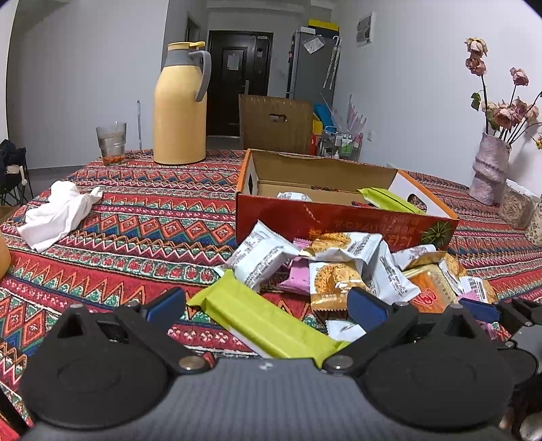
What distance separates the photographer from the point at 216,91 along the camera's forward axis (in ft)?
13.63

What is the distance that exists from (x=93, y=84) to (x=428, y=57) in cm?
314.8

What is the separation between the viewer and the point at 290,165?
481 mm

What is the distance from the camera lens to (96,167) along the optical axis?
0.54 metres

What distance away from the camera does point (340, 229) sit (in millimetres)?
297

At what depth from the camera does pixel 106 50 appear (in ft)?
6.09

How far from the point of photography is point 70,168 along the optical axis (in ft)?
8.17

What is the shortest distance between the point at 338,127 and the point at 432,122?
1.58 m

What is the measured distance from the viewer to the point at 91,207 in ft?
1.17

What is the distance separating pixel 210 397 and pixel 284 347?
13.6 cm

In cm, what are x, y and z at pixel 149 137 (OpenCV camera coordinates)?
(-129.0, -98.5, 245.5)

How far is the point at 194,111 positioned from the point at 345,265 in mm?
493

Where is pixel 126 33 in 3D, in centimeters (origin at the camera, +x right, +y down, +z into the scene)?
(-151.0, -207.0, 180.0)

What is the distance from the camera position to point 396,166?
146.8cm

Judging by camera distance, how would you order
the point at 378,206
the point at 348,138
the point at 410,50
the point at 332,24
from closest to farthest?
the point at 378,206 → the point at 410,50 → the point at 348,138 → the point at 332,24

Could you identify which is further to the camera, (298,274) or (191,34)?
(191,34)

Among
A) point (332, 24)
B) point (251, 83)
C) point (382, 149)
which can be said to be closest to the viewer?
point (382, 149)

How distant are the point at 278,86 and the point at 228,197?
178.04 inches

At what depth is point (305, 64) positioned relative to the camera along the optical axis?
8.311 ft

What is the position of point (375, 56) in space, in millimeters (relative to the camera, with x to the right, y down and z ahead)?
(898, -1407, 1611)

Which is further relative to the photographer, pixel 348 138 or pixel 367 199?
pixel 348 138

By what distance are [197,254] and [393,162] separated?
1596 millimetres

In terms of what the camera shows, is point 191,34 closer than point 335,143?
No
